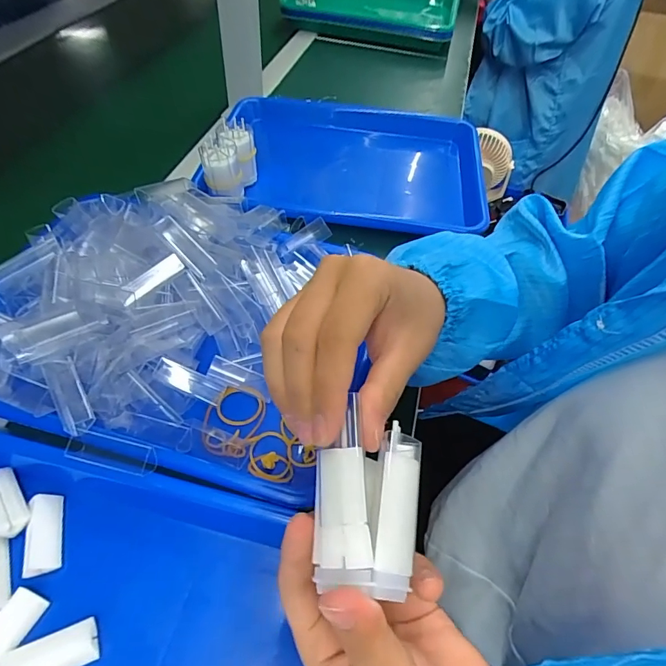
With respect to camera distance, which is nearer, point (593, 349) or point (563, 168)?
point (593, 349)

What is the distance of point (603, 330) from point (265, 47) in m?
0.79

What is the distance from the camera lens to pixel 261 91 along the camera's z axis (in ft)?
2.60

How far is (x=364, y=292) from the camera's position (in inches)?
7.84

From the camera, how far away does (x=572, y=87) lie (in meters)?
1.01

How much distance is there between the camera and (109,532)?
0.29m

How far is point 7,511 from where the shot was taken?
0.28 meters

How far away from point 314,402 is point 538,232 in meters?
0.27

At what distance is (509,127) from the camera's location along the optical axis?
3.679ft

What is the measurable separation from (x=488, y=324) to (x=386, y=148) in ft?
1.50

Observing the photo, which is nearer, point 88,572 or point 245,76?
point 88,572

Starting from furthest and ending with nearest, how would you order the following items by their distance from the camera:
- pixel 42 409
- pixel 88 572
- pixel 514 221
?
pixel 514 221 > pixel 42 409 > pixel 88 572

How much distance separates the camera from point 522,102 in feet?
3.59

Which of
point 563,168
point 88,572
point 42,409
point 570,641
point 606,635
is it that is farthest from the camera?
point 563,168

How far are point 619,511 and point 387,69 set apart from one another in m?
0.83

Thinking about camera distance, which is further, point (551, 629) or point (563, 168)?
point (563, 168)

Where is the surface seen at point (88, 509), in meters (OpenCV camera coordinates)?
(-0.162, 0.117, 0.294)

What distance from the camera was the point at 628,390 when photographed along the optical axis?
0.23 m

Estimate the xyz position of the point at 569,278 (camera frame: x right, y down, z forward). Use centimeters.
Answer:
(17.4, -4.0, 32.5)

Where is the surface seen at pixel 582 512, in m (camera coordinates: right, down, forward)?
(0.135, 0.097, 0.239)

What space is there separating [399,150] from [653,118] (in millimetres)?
1253

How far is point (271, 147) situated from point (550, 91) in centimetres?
79.0

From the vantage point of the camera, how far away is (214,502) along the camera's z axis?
282mm
